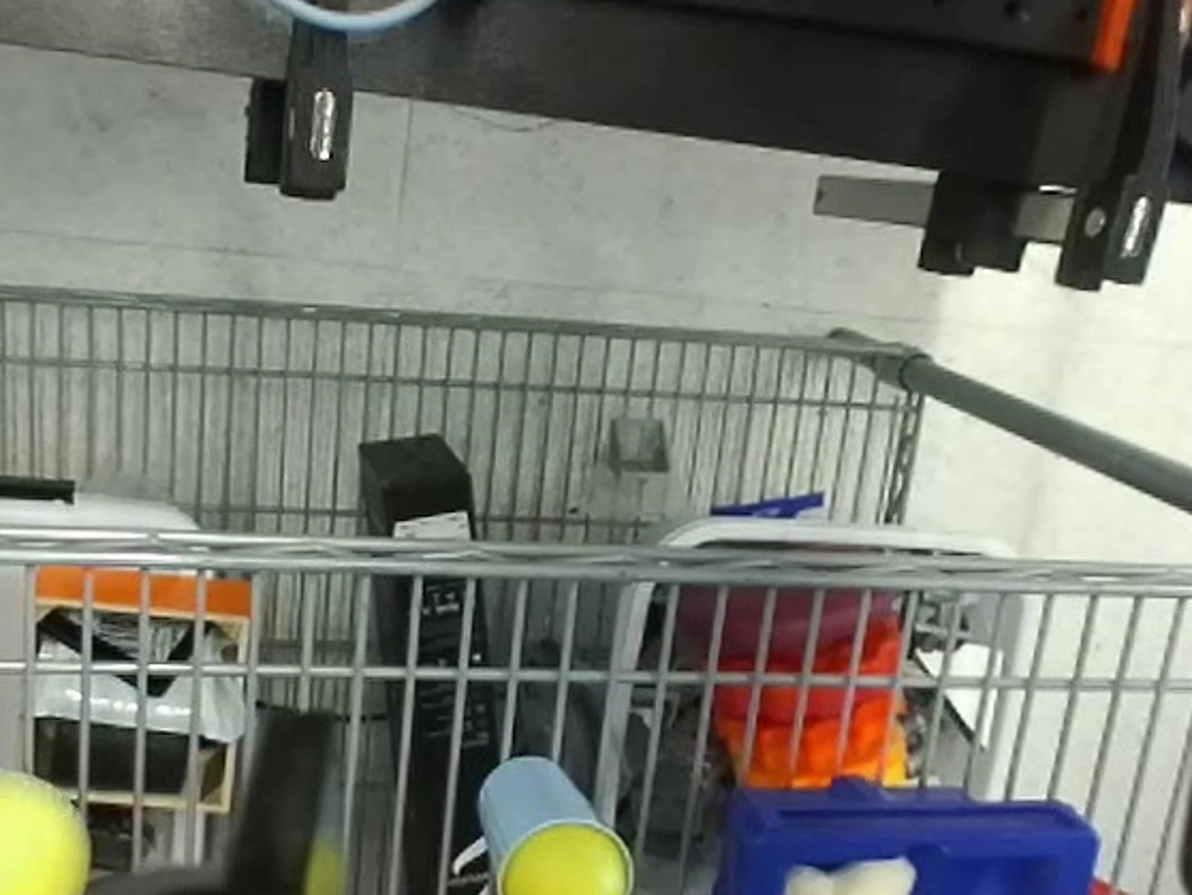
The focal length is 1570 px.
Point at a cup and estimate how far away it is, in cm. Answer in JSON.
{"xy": [560, 857], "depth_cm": 54.9}
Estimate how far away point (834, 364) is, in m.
1.34
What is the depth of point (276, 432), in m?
1.25
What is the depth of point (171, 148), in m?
1.19
